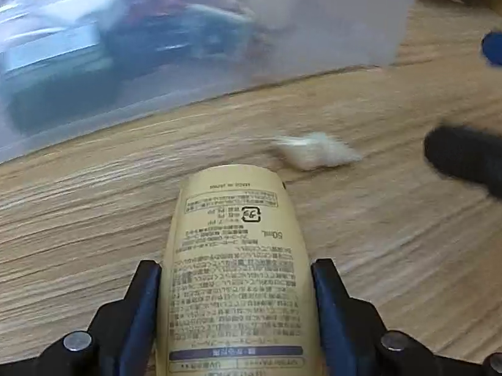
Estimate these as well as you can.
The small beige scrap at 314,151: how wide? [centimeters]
1.7 cm
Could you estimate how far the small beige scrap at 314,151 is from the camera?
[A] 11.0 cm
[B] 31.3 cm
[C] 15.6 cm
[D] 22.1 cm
[C] 15.6 cm
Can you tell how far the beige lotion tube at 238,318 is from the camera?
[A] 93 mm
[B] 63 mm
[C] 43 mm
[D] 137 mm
[A] 93 mm
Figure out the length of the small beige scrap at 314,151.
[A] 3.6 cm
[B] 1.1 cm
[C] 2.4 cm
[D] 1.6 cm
[A] 3.6 cm
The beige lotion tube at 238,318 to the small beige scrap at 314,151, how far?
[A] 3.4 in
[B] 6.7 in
[A] 3.4 in
